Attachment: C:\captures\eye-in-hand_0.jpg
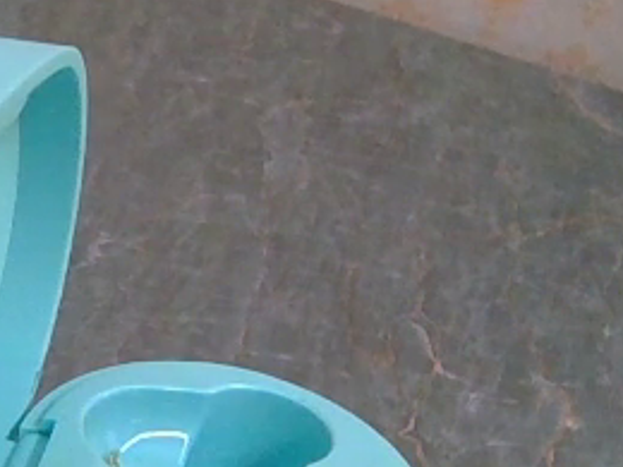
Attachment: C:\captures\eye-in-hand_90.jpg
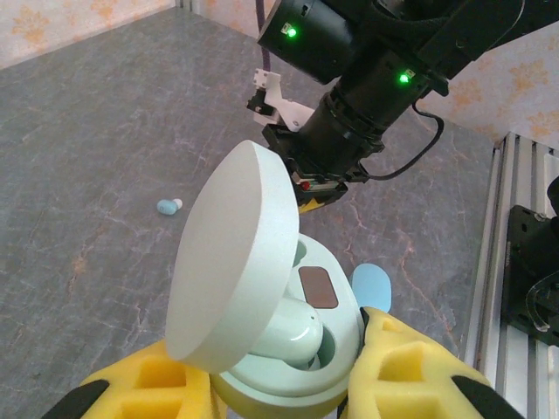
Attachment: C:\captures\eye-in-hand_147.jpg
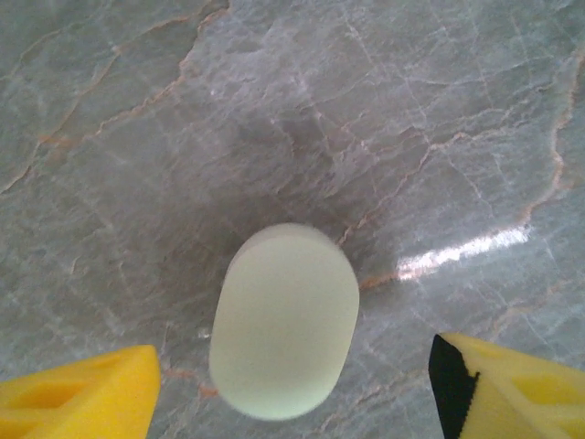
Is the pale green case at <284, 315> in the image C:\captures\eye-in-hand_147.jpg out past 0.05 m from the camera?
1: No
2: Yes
2

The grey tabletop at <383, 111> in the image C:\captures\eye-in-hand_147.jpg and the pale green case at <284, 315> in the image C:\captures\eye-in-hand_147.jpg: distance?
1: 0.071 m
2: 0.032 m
1

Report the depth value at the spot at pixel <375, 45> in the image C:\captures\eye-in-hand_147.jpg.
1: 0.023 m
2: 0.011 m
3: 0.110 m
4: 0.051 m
3

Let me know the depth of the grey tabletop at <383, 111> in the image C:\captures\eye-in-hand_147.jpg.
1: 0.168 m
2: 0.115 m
2

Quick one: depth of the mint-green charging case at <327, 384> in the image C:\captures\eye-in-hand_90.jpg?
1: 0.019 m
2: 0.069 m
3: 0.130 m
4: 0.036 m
2

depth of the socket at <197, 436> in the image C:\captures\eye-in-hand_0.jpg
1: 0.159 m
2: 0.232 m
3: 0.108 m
3

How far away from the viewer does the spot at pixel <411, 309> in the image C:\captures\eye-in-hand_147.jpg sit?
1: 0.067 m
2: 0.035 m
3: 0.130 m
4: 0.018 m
3

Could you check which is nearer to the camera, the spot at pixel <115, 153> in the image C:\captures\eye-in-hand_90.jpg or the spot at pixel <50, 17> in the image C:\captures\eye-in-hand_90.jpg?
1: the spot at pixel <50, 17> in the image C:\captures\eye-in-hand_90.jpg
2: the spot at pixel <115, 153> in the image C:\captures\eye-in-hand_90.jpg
2

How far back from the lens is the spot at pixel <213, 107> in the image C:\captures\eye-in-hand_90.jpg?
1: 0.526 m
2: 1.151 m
1

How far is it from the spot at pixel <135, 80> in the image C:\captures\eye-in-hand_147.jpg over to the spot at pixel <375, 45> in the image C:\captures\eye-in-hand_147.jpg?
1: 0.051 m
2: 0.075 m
2

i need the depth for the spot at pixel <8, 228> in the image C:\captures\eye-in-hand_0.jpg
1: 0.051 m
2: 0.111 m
2

